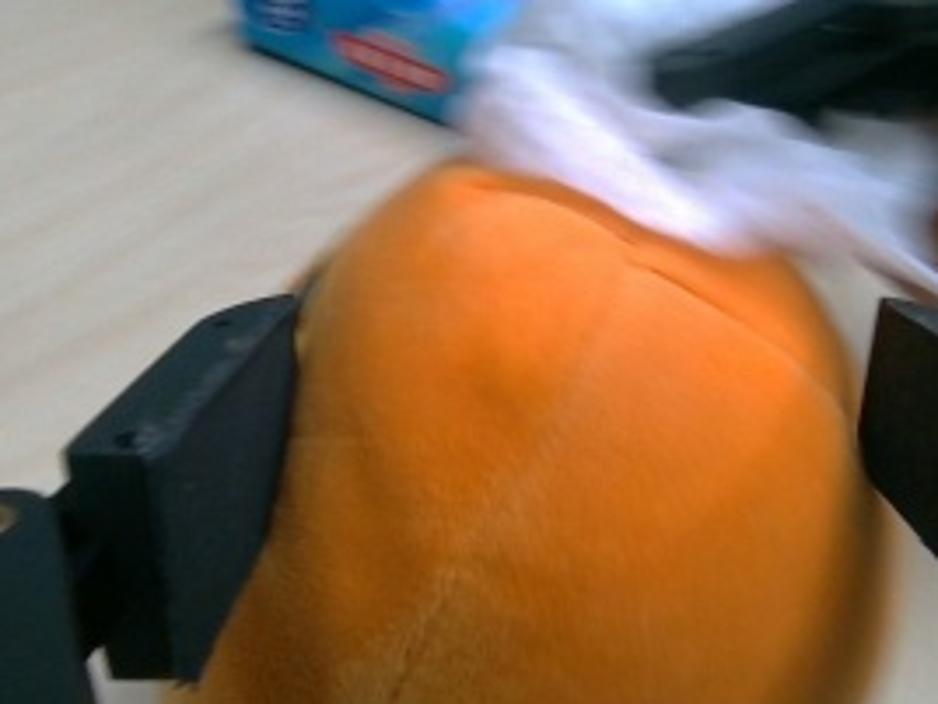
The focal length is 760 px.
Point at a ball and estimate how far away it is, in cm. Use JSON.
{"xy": [561, 467], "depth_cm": 7.8}
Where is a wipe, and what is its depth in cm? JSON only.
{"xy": [649, 134], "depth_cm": 11.1}
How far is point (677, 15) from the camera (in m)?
0.12
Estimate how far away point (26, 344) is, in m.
0.23
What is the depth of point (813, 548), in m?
0.09
